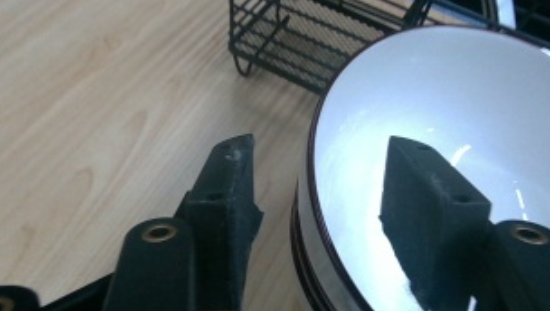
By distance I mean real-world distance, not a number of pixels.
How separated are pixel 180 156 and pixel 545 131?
0.608ft

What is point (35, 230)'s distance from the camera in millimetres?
208

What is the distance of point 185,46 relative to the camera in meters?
0.29

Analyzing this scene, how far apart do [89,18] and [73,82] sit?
6.3 cm

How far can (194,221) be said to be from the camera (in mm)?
77

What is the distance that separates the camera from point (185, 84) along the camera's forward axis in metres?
0.27

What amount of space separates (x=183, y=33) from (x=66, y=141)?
0.12 meters

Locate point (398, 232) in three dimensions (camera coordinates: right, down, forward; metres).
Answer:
(0.030, 0.018, 0.093)

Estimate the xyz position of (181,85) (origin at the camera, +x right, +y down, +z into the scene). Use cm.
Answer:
(-6.3, -4.7, 26.9)

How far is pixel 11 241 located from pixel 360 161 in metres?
0.18

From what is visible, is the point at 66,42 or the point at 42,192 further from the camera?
the point at 66,42

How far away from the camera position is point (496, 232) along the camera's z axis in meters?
0.07

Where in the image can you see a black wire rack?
(335, 20)

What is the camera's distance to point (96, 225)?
0.21m

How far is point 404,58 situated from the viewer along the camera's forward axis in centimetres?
13.2

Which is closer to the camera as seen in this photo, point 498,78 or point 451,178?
point 451,178

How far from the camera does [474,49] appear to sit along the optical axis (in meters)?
0.14

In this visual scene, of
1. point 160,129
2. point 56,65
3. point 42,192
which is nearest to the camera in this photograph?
point 42,192
